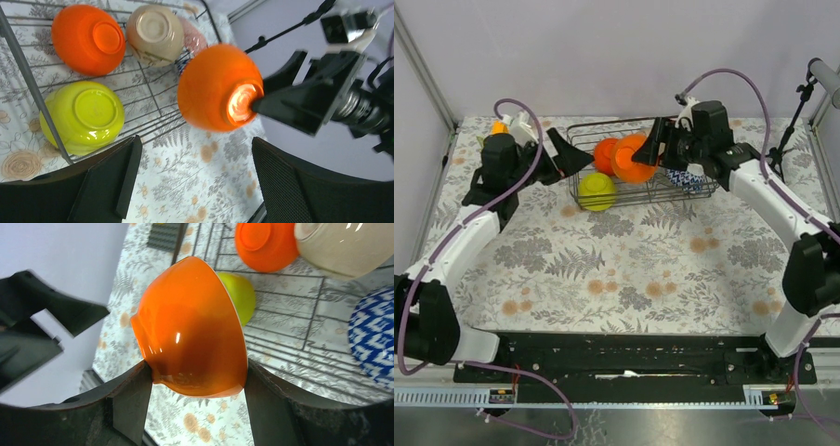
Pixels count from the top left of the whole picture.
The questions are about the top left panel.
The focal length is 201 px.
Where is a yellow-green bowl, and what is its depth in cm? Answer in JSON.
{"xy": [83, 116], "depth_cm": 26.2}
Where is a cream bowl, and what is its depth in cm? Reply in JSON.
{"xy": [155, 28], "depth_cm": 34.6}
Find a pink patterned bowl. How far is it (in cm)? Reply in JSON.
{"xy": [195, 39], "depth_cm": 42.8}
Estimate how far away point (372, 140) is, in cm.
65.8
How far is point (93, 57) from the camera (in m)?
0.30
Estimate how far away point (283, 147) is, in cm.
84.1
